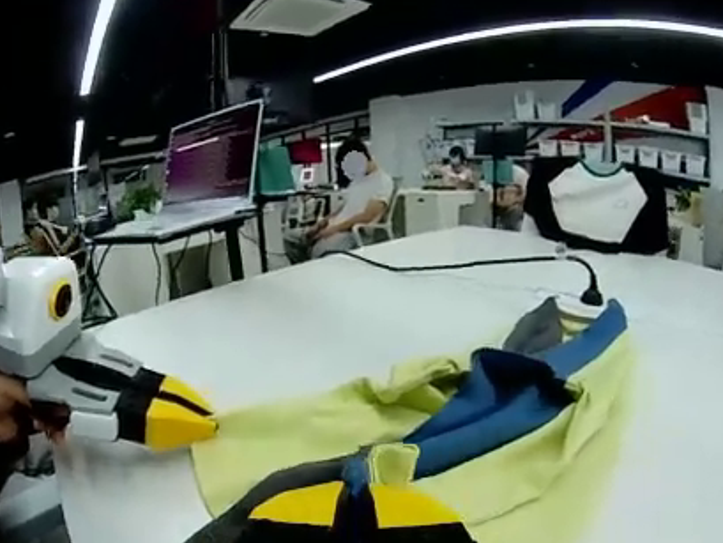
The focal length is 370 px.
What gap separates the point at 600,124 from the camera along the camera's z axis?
3.868 meters

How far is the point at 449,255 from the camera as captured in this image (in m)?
0.766

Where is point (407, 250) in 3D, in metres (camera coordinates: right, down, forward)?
(0.103, -0.048, 0.835)

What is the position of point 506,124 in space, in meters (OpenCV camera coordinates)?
(2.115, -2.213, 4.932)

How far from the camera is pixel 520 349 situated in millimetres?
316

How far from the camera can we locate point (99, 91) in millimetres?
3599

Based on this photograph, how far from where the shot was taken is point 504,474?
17.6 centimetres

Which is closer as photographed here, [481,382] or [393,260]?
[481,382]

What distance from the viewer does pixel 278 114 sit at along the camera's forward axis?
1.947m

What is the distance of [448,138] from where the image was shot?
5706 millimetres

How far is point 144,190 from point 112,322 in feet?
9.225

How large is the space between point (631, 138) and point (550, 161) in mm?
4046

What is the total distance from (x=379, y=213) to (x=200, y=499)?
238.2 centimetres

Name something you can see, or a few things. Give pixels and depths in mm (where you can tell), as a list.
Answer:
- garment (502,423): 199 mm
- black cable (485,262)

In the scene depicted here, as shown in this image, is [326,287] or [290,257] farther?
[290,257]

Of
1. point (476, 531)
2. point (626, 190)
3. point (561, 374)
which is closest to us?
point (476, 531)

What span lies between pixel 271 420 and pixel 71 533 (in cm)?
16.6

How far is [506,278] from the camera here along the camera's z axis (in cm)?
58.7
